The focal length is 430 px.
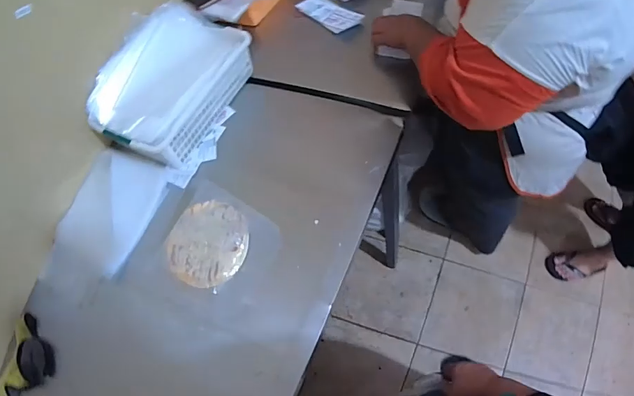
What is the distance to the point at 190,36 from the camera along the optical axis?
32.64 inches

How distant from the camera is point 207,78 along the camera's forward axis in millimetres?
750

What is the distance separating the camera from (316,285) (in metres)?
0.646

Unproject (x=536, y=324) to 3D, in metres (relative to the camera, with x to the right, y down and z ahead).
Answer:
(0.730, 0.413, 1.246)

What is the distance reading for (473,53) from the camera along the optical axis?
1.746 ft

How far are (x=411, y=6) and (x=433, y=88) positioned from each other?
1.238 feet

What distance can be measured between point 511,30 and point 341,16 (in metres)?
0.530

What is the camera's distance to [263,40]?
957 millimetres

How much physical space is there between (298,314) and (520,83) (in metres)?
0.458

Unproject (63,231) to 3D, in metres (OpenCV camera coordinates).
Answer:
(-0.518, 0.061, 0.765)

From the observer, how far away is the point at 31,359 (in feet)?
2.103

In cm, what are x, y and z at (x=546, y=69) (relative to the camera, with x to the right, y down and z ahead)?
(29.4, -17.1, 47.7)

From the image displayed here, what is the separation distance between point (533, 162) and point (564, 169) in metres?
0.082

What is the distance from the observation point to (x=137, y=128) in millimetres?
725

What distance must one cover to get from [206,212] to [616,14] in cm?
70.0

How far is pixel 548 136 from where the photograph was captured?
683 millimetres

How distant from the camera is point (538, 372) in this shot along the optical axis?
116.8 cm
